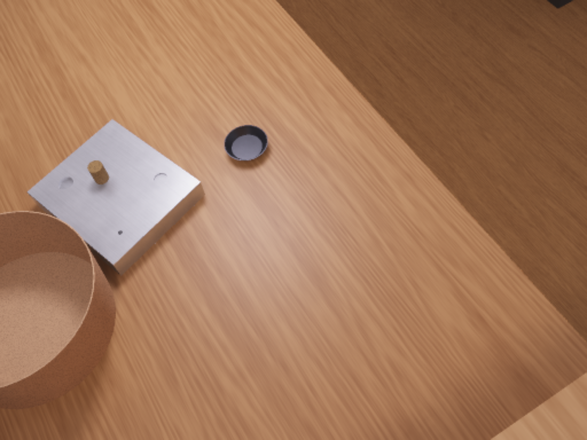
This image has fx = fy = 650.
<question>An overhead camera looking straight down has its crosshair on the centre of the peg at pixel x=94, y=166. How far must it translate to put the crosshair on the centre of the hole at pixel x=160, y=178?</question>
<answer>About 8 cm.</answer>
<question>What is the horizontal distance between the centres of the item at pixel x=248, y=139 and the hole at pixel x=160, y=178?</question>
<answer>About 13 cm.</answer>
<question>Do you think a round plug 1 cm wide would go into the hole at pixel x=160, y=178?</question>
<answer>Yes.</answer>
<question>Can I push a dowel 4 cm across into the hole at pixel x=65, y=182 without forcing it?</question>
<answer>No.</answer>
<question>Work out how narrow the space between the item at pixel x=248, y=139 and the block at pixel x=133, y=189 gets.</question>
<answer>About 6 cm.</answer>
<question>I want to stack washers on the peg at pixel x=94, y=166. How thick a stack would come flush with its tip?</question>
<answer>About 3 cm.</answer>
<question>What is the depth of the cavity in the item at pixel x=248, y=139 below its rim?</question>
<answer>About 1 cm.</answer>
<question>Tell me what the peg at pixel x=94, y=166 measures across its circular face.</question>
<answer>About 2 cm.</answer>
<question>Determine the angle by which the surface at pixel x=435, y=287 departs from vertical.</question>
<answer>About 90°.</answer>
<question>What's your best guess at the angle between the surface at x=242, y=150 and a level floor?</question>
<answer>About 1°.</answer>
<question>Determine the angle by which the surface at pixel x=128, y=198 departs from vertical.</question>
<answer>About 90°.</answer>
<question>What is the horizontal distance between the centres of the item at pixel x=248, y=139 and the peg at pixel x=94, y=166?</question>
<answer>About 20 cm.</answer>
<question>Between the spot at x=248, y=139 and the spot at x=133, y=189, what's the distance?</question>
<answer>About 17 cm.</answer>
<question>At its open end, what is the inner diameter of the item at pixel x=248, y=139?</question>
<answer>About 6 cm.</answer>
